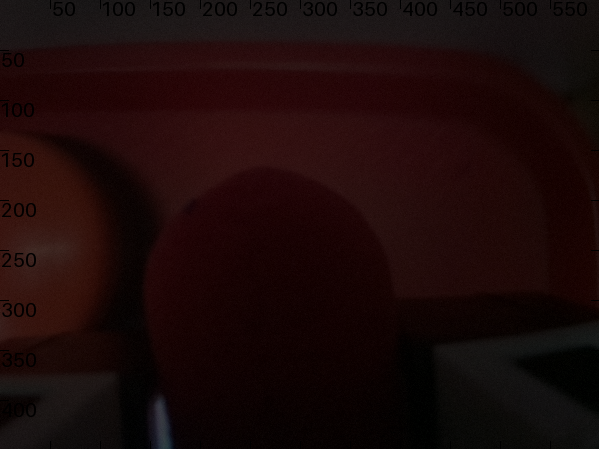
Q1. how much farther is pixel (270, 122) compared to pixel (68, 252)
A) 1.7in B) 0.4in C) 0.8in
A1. A

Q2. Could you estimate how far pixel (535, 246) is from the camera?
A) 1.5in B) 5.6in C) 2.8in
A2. B

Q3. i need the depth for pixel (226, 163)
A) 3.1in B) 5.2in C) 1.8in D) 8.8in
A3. B

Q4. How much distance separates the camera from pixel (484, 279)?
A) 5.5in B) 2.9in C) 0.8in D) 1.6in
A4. A

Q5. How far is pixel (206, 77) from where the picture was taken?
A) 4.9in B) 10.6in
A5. A

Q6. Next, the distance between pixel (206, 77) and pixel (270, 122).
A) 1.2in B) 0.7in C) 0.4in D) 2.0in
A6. A

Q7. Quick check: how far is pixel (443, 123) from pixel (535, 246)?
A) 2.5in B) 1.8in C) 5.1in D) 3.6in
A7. A

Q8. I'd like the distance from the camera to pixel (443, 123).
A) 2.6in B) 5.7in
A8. B

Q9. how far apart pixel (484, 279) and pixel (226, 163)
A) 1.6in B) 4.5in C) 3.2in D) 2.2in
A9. B

